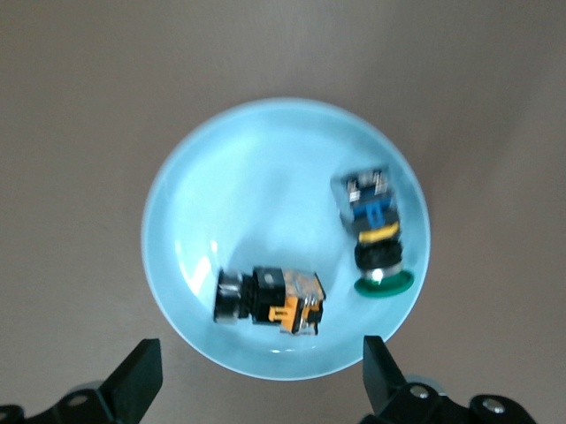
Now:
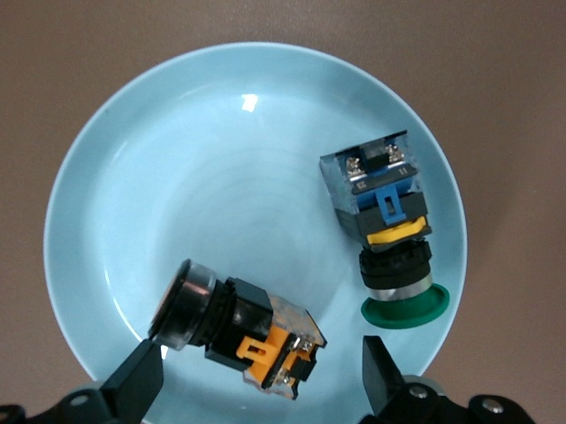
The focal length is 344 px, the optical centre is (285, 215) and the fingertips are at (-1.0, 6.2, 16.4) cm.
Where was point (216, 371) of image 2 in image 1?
[262, 327]
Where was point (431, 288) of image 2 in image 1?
[401, 272]
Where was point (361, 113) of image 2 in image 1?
[360, 148]
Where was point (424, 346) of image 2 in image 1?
[396, 313]
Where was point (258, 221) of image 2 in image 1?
[284, 219]
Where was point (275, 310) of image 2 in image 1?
[287, 284]
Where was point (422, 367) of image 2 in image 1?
[393, 327]
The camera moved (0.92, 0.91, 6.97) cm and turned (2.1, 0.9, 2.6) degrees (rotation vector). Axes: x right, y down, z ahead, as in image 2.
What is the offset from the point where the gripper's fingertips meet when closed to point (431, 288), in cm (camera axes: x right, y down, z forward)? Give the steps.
In image 1: (401, 272)
Lens distortion: small
Without the rotation = (401, 272) rotated by (-2.1, -0.9, -2.6) degrees = (398, 279)
Parallax in x = 398 - 431 = -33 px
Pixels from centre = 398 - 285 = 113 px
Depth = (focal length · move right - pixels from centre · move ahead) / parallax = (344 · 0.92 - 113 · 6.97) / (-33) = (316.48 - 787.61) / (-33) = -471.13 / (-33) = 14.3 cm
Right of the camera = (x - centre x) · depth / focal length = (431 - 285) · 14.3 / 344 = 6.1 cm
Down from the camera = (y - centre y) · depth / focal length = (288 - 215) · 14.3 / 344 = 3.0 cm
Offset = (right, down, depth) - fingertips = (6.1, 3.0, 14.3) - (-1.0, 6.2, 16.4) = (7.1, -3.2, -2.1) cm
Would closing now pinch that exact spot? no
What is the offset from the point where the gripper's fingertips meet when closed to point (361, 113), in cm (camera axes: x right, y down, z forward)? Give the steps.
In image 1: (360, 148)
Lens distortion: small
Without the rotation = (360, 148) rotated by (-2.1, -0.9, -2.6) degrees = (351, 158)
Parallax in y = 158 - 113 = 45 px
Pixels from centre = 158 - 215 = -57 px
Depth = (focal length · move down - pixels from centre · move ahead) / parallax = (344 · 0.91 - (-57) · 6.97) / 45 = (313.04 - (-397.29)) / 45 = 710.33 / 45 = 15.8 cm
Right of the camera = (x - centre x) · depth / focal length = (361 - 285) · 15.8 / 344 = 3.5 cm
Down from the camera = (y - centre y) · depth / focal length = (113 - 215) · 15.8 / 344 = -4.7 cm
Offset = (right, down, depth) - fingertips = (3.5, -4.7, 15.8) - (-1.0, 6.2, 16.4) = (4.5, -10.9, -0.6) cm
Would closing now pinch that exact spot? no
